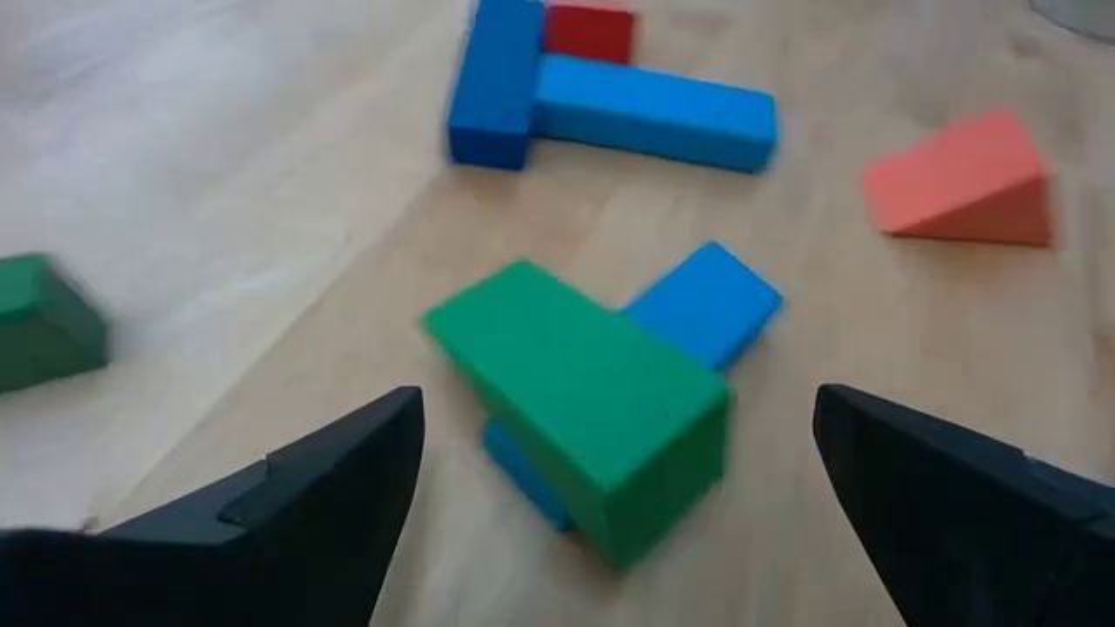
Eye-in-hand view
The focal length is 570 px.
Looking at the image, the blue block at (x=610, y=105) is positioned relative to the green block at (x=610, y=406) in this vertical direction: up.
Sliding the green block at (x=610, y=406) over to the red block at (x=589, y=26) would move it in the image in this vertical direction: up.
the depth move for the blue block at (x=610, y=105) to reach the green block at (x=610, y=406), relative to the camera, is closer
